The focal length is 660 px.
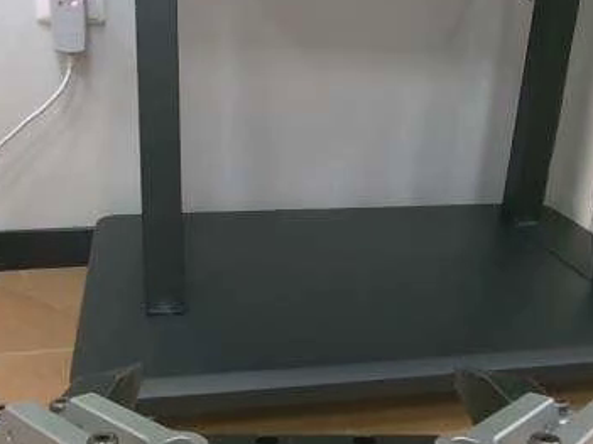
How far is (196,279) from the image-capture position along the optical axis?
0.756 meters

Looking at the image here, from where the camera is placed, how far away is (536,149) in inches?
36.57

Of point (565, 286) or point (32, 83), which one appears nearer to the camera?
point (565, 286)

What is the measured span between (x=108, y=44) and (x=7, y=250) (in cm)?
33.0

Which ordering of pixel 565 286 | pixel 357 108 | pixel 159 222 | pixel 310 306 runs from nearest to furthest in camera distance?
pixel 159 222 < pixel 310 306 < pixel 565 286 < pixel 357 108

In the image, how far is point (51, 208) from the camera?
934mm

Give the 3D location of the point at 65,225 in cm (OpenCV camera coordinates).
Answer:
(-33.8, 0.5, 94.8)

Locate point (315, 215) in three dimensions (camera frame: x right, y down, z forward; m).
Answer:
(0.026, -0.010, 0.972)

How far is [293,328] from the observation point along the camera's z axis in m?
0.669

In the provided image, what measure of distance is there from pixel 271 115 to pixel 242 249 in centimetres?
23.0

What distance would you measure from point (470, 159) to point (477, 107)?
0.085m

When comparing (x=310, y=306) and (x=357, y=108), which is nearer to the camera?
(x=310, y=306)

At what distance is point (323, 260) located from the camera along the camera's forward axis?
824 millimetres

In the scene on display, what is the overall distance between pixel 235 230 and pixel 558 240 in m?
0.442

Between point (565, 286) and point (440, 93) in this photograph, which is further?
point (440, 93)

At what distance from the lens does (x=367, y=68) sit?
98.0cm

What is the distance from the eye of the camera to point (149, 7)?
2.023 ft

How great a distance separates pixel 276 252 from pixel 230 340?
8.48 inches

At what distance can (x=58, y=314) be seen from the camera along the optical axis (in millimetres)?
839

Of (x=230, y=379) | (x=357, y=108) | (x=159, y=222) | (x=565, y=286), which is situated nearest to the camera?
(x=230, y=379)

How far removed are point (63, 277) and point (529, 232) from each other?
667 mm

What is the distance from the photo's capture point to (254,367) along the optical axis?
23.63 inches

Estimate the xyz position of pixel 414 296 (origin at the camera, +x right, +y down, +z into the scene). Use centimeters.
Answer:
(13.2, 8.4, 74.9)
